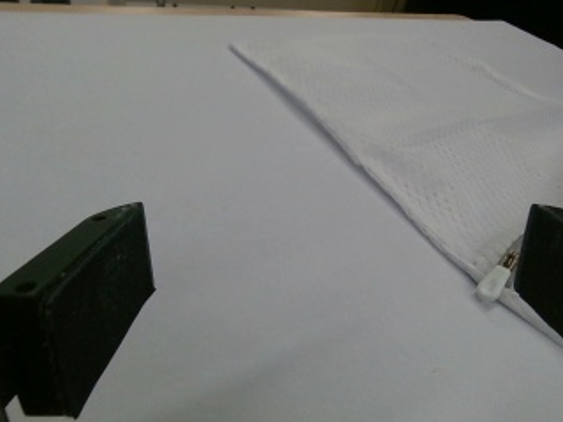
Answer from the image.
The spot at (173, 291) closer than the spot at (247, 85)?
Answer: Yep.
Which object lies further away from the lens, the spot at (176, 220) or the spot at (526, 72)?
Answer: The spot at (526, 72).
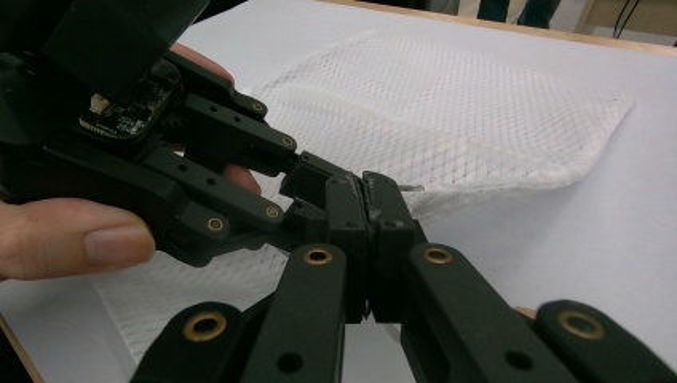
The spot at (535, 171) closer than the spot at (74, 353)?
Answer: Nope.
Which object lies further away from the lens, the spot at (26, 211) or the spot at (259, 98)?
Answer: The spot at (259, 98).
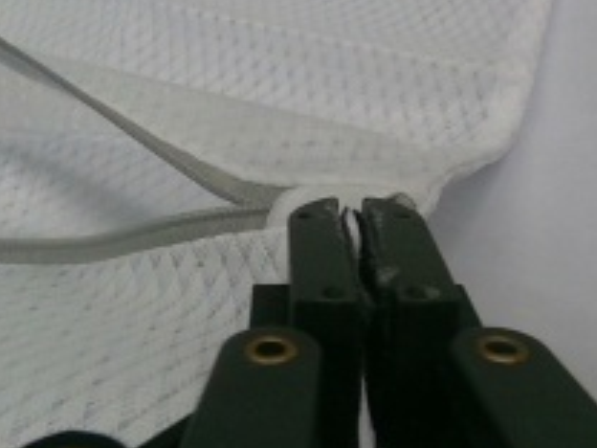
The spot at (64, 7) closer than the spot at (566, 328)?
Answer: Nope.
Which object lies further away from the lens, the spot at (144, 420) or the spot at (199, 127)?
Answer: The spot at (199, 127).
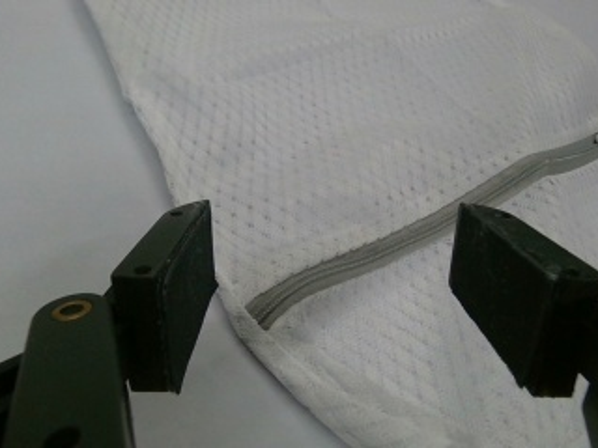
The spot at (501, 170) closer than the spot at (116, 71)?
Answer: Nope.
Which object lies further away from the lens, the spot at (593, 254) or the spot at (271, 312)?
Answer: The spot at (593, 254).
